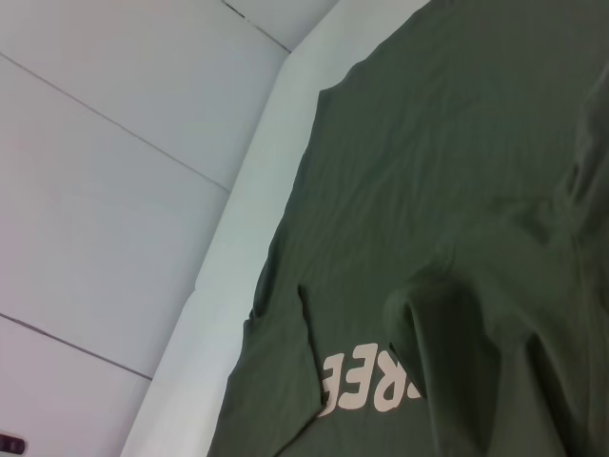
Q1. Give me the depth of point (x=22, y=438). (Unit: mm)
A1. 839 millimeters

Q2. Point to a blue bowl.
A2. The camera can't see the blue bowl from here.

